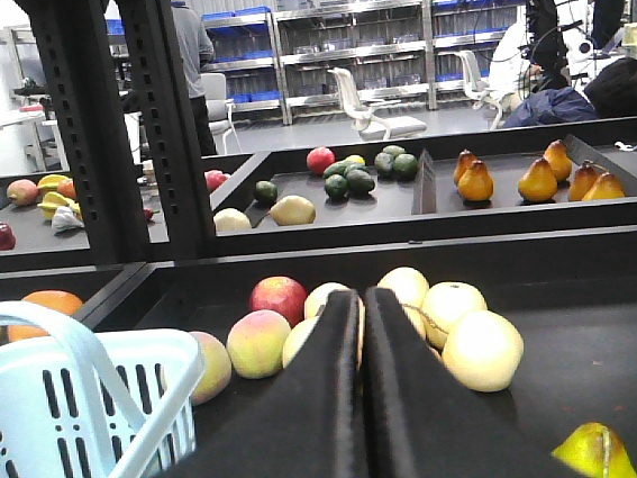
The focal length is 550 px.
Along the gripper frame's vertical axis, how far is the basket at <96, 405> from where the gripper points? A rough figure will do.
The gripper should go 15 cm down.
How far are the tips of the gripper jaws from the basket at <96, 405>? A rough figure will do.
Around 25 cm, I'd say.
